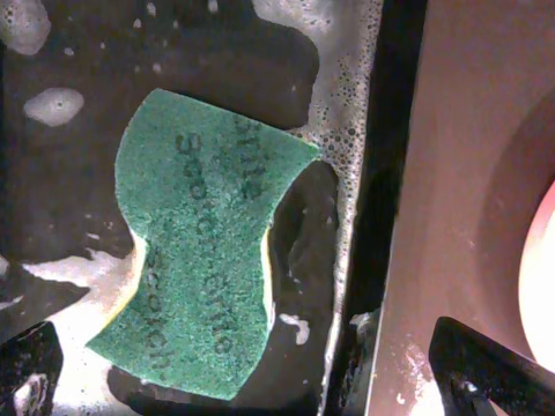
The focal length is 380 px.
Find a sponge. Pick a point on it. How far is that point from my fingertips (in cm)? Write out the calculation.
Where the fingertips would meet: at (244, 341), depth ~ 9.5 cm
Sponge: at (209, 165), depth ~ 14.4 cm
Ahead = object depth - fingertip depth = 14.4 - 9.5 = 4.9 cm
Right of the fingertips ~ -1.4 cm
Down from the fingertips ~ -5.0 cm
Distance = sqrt(ahead**2 + right**2 + down**2) = sqrt(4.9**2 + (-1.4)**2 + (-5.0)**2) = 7.1 cm
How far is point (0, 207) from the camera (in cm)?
16.6
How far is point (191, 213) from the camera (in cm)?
14.7
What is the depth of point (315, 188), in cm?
17.2
